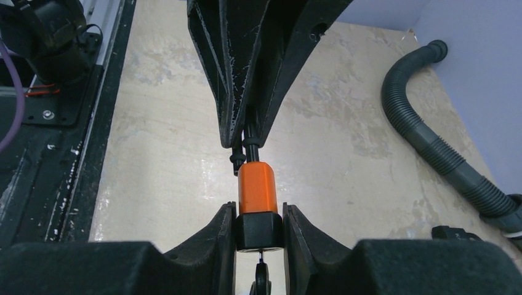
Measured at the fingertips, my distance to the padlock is 2.4 cm.
